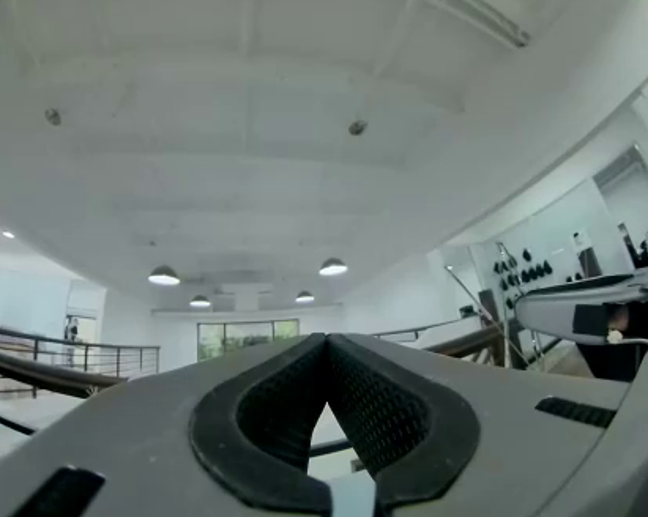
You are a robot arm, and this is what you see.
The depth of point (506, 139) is two hundred nine centimetres.
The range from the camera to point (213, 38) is one hundred forty-one centimetres.
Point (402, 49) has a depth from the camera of one hundred seventy-four centimetres.
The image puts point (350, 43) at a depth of one hundred sixty-six centimetres.
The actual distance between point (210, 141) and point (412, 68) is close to two hundred forty-four centimetres.
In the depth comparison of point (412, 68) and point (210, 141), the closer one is point (412, 68).
